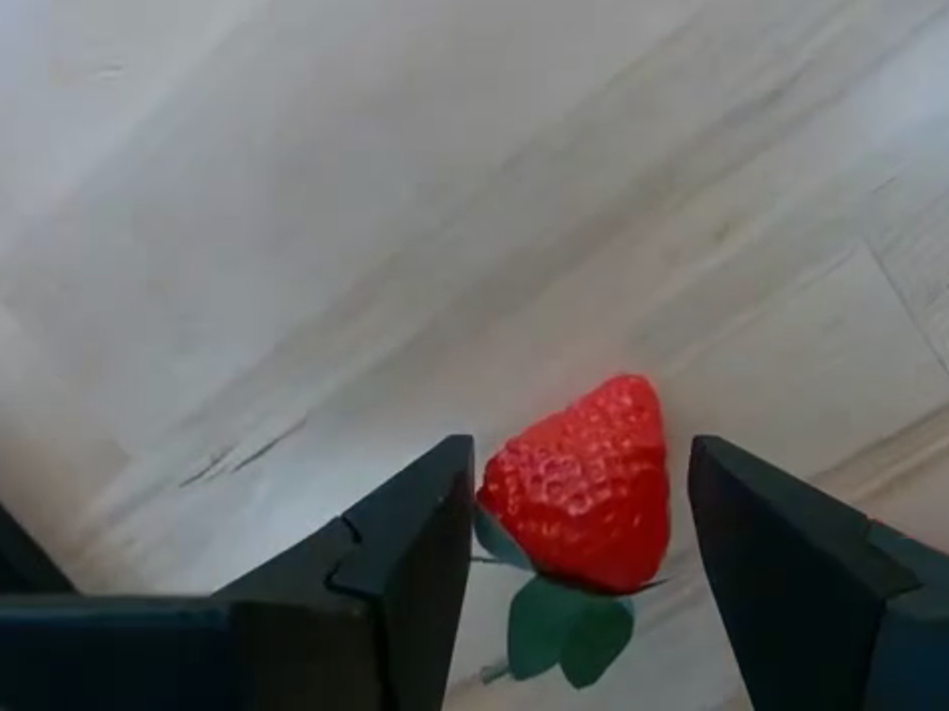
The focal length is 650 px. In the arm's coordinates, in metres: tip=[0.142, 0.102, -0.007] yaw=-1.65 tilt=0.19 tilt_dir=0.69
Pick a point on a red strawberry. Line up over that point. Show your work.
Red strawberry: pixel (573, 491)
Where the gripper would land: (595, 469)
Offset right in the image ≈ -0.003 m
Offset up in the image ≈ 0.002 m
Image right, in the arm's axes = (cos(yaw), sin(yaw)) = (cos(-1.65), sin(-1.65)) = (-0.079, -0.997)
Image up, in the arm's axes = (-sin(yaw), cos(yaw)) = (0.997, -0.079)
Move = offset right × image right + offset up × image up = -0.003 × (-0.079, -0.997) + 0.002 × (0.997, -0.079) = (0.002, 0.003) m
New position = tip + move = (0.142, 0.102) + (0.002, 0.003) = (0.144, 0.105) m
Length of the move = √(0.002² + 0.003²) = 0.004 m
Lined up before moving (within 0.02 m)? 0.004 < 0.02, so yes
